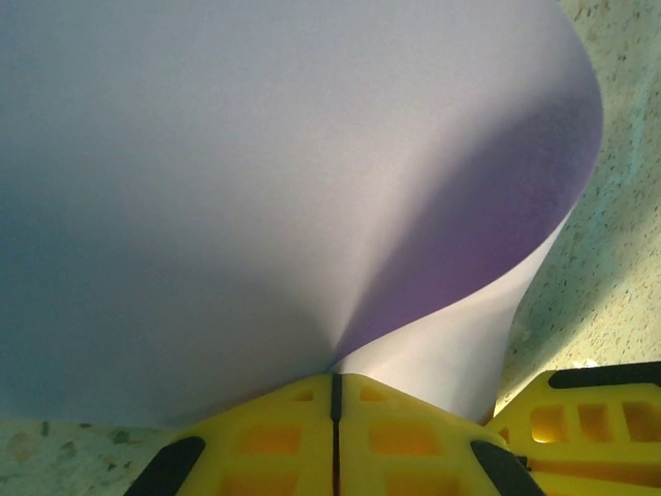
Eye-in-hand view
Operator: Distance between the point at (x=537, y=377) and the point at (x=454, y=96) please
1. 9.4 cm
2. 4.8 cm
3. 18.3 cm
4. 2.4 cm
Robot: 1
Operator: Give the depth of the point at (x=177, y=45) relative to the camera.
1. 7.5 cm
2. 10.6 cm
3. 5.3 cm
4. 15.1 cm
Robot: 3
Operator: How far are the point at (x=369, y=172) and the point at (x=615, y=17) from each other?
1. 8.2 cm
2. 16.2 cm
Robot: 1
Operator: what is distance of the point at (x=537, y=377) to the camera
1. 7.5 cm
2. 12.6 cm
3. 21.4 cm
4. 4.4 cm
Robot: 2
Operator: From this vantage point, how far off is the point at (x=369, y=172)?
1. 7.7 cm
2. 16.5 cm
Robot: 1
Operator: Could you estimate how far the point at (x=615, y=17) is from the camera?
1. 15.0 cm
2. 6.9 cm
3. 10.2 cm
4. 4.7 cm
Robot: 3
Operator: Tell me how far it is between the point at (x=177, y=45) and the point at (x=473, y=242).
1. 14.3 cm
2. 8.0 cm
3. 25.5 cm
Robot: 2
